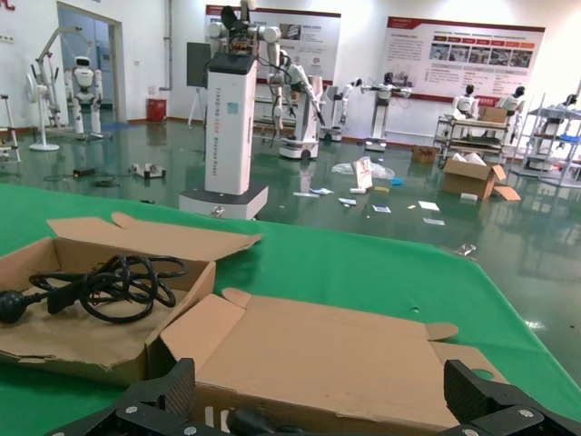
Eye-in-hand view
Give me the depth of the plug at pixel (245, 423). In meters, please. Tell me briefly.
Around 0.25 m.
is the spot at pixel (231, 361) more distant from the lens than the spot at pixel (330, 227)
No
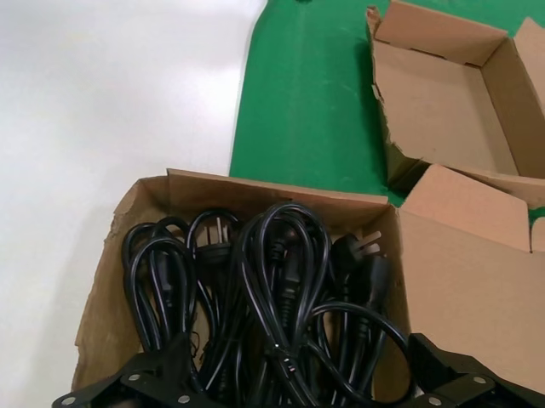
Give me the depth of the spot at pixel (146, 196). In meters, please. Tell me briefly.
Around 0.26 m.
is the spot at pixel (77, 336) more distant from the lens than the spot at pixel (183, 161)
No
